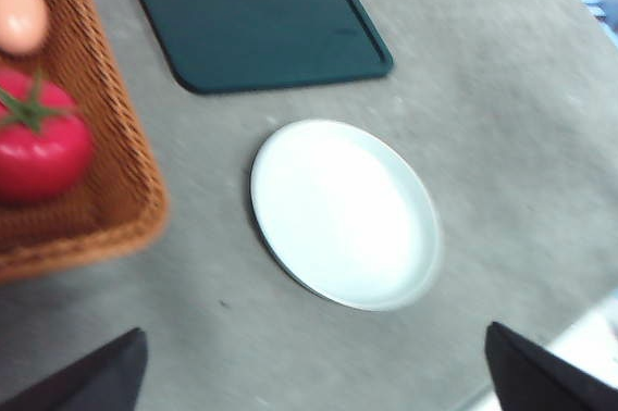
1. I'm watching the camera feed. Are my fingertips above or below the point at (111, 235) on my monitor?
In the picture, the fingertips are below the point at (111, 235).
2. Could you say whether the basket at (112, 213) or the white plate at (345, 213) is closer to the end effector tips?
It's the basket.
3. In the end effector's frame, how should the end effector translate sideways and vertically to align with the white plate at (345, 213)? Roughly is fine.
Go 1 in right and 3 in down.
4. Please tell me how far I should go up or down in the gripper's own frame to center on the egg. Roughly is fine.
Approximately 3 in up.
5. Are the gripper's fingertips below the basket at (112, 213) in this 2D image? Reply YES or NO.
YES.
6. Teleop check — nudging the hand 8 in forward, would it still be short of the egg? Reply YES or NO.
YES
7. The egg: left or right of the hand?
Hmm, left.
